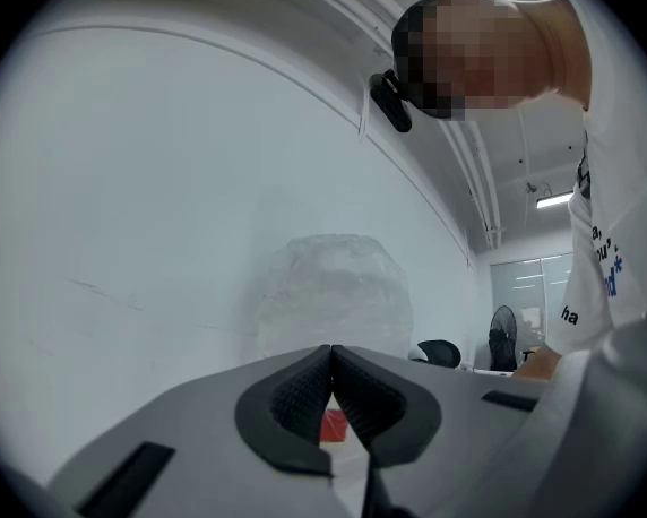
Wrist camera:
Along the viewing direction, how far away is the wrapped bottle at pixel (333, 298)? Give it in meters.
0.187 meters

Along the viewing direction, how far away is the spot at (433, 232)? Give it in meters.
1.143 meters

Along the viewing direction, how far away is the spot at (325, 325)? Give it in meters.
0.182 meters

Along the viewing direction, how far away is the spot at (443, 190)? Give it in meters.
1.692 meters

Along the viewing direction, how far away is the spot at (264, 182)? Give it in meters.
0.404 meters

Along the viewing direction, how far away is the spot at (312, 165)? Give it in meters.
0.513 meters

